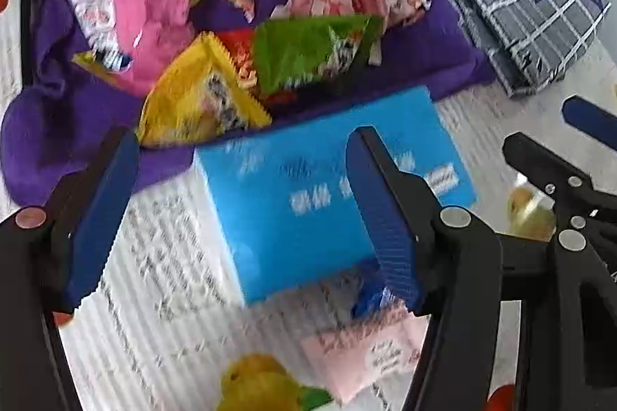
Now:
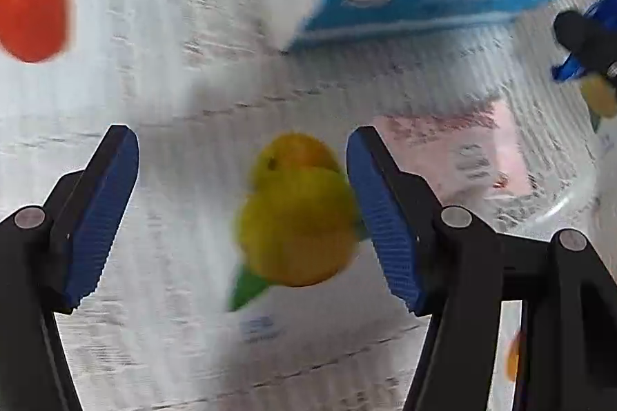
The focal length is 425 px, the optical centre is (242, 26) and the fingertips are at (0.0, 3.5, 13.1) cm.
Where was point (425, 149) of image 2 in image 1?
[346, 357]
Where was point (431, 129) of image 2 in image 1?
[350, 339]
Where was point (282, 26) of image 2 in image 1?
[228, 292]
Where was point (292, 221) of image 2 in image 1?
[255, 408]
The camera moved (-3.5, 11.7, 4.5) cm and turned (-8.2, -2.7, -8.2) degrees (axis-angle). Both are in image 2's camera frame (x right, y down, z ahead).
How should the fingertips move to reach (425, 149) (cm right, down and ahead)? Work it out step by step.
Same point in image 1: (346, 357)
Lens distortion: too large to triangulate
Depth by eye ≈ 16.7 cm
Right of the camera ≈ 7.9 cm
Down from the camera ≈ 5.4 cm
Offset = (right, down, depth) - fingertips = (7.9, 5.4, 16.7) - (0.0, 3.5, 13.1) = (7.9, 1.9, 3.6) cm
Would the fingertips close on that exact spot? no
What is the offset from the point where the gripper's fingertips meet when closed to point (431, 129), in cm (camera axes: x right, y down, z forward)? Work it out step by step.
Same point in image 1: (350, 339)
Lens distortion: too large to triangulate
Depth by eye ≈ 17.5 cm
Right of the camera ≈ 8.5 cm
Down from the camera ≈ 4.6 cm
Offset = (right, down, depth) - fingertips = (8.5, 4.6, 17.5) - (0.0, 3.5, 13.1) = (8.5, 1.1, 4.4) cm
Would the fingertips close on that exact spot? no
